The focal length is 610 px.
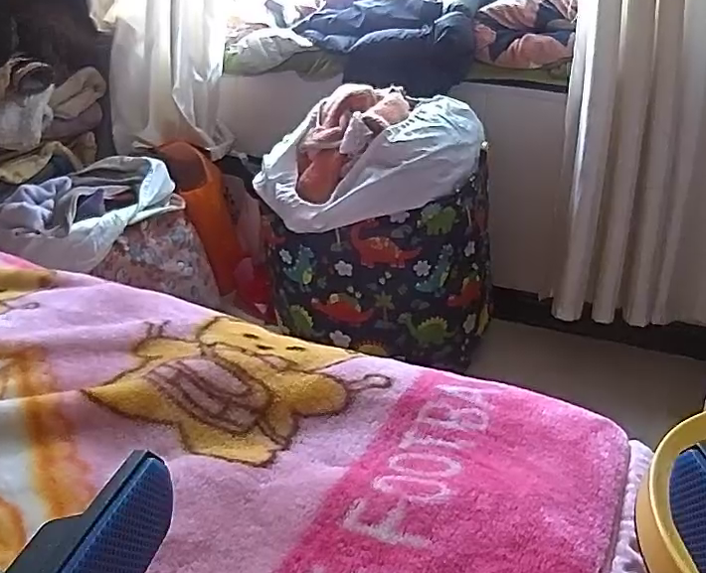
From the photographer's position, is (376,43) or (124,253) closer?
(124,253)

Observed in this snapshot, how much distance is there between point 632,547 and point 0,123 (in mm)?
1754

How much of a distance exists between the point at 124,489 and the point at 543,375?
1.405m

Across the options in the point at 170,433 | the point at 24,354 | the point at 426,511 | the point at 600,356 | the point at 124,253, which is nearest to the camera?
the point at 426,511

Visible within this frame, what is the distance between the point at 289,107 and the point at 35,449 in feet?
5.065

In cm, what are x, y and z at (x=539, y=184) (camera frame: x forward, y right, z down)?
(146.2, 46.0, -25.7)

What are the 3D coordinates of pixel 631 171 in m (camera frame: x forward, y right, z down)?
(1.262, 0.622, -0.263)

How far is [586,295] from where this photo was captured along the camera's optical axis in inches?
55.38

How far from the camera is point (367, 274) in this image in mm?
1286

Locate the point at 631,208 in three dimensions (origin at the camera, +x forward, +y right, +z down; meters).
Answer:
(1.293, 0.634, -0.183)

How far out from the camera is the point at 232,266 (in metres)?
1.786

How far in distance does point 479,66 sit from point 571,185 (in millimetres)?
409

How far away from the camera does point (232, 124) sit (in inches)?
73.40

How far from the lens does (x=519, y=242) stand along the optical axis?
153.6 cm

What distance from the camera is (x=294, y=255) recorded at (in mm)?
1364

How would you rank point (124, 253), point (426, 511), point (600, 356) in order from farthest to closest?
point (600, 356) > point (124, 253) > point (426, 511)

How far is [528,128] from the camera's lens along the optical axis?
1443 mm

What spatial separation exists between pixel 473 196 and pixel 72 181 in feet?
3.328

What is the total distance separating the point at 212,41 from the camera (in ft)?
5.597

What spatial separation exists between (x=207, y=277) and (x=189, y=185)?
26.6cm

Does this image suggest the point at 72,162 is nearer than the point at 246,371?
No

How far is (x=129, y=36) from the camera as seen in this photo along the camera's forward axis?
1741 millimetres

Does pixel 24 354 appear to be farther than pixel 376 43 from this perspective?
No
